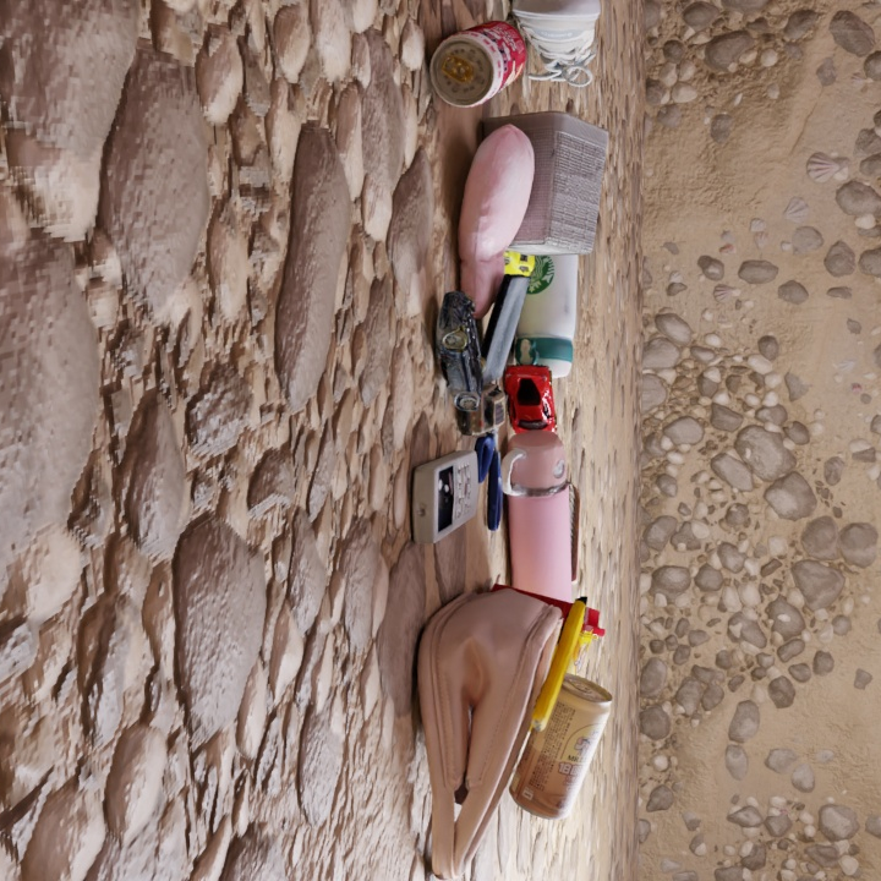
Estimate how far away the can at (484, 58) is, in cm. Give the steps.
Edge pixels: (429, 64), (526, 64)
True size across the line of sight ≈ 7.6 cm
Size in the image = 526 - 429 = 97 px
Focal length ≈ 1120 px
Depth = focal length * true size / size in the image = 1120 * 7.6 / 97 = 87.8 cm
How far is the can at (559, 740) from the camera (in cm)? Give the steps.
Edge pixels: (588, 679), (531, 814)
True size across the line of sight ≈ 12.8 cm
Size in the image = sqrt((588 - 531)^2 + (814 - 679)^2) = 147 px
Depth = focal length * true size / size in the image = 1120 * 12.8 / 147 = 97.5 cm
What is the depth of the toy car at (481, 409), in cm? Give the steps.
Edge pixels: (484, 385), (484, 435)
True size across the line of sight ≈ 4.4 cm
Size in the image = 435 - 385 = 50 px
Depth = focal length * true size / size in the image = 1120 * 4.4 / 50 = 98.6 cm
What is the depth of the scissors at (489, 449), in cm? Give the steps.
Edge pixels: (491, 389), (493, 531)
True size across the line of sight ≈ 13.6 cm
Size in the image = sqrt((493 - 491)^2 + (531 - 389)^2) = 142 px
Depth = focal length * true size / size in the image = 1120 * 13.6 / 142 = 107.3 cm
